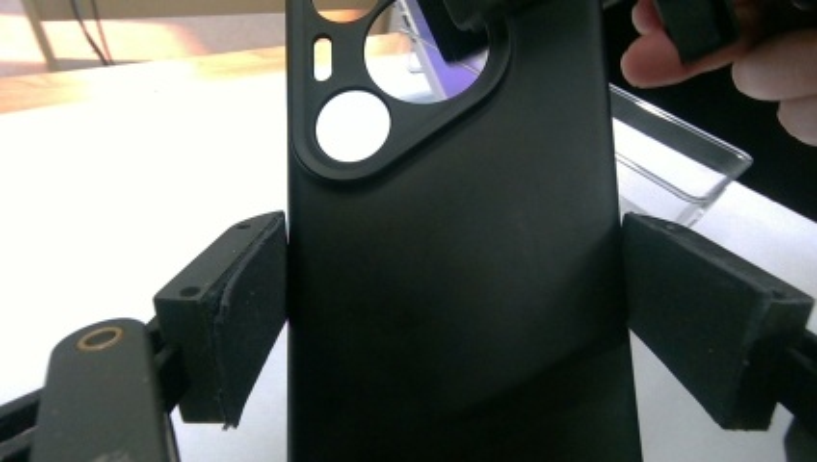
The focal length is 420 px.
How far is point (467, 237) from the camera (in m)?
0.094
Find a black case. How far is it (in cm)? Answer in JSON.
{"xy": [461, 362], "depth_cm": 9.2}
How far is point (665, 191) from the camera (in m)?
0.232
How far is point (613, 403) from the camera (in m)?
0.090
